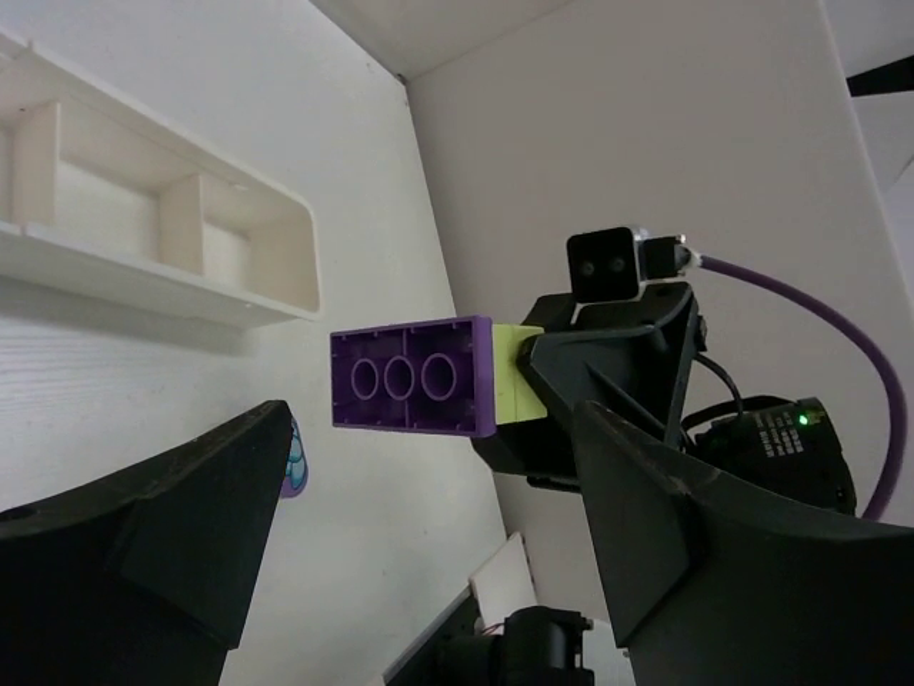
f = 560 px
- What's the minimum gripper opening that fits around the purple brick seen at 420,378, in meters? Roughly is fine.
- About 0.03 m.
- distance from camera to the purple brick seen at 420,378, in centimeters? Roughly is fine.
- About 16 cm.
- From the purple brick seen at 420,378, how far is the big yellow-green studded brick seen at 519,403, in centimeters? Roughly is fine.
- About 4 cm.
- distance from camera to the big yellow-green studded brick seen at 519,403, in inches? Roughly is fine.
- About 7 in.
